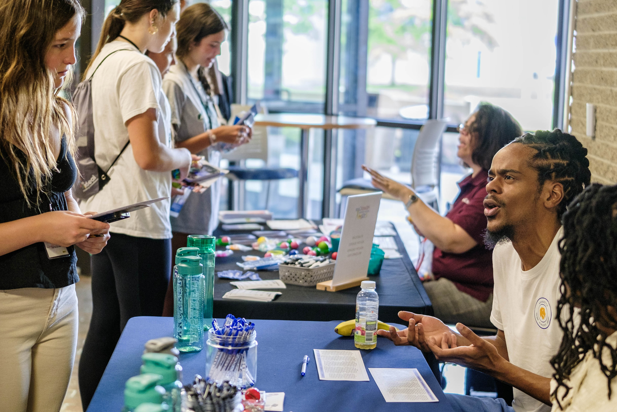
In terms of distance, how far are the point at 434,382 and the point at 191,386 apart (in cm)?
71

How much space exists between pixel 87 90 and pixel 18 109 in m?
1.14

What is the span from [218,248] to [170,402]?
2.12 m

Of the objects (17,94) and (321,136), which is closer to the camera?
(17,94)

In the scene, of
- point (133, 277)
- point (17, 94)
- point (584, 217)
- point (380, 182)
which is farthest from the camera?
point (380, 182)

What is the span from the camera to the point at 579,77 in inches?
180

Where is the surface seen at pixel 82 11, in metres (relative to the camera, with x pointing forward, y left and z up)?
(1.99, 0.56, 0.48)

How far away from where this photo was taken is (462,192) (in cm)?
353

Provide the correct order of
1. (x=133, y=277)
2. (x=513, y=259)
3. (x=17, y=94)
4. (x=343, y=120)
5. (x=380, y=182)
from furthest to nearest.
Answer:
(x=343, y=120) → (x=380, y=182) → (x=133, y=277) → (x=513, y=259) → (x=17, y=94)

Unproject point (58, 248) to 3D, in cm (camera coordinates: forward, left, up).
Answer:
(189, 60, -10)

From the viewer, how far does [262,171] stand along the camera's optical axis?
6.29 m

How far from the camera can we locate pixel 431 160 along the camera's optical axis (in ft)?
21.1

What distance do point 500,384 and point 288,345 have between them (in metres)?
0.91

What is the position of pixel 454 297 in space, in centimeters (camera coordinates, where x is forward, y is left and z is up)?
(333, -59, -37)

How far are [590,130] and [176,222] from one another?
7.22ft

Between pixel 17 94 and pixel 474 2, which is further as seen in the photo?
pixel 474 2

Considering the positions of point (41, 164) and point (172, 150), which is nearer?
point (41, 164)

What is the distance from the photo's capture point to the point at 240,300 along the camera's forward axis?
8.47ft

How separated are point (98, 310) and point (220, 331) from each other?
4.31 ft

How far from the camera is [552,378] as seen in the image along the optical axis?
5.52ft

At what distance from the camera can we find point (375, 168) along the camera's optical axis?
765cm

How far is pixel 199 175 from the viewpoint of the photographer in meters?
3.42

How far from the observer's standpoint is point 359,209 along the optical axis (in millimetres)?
2610
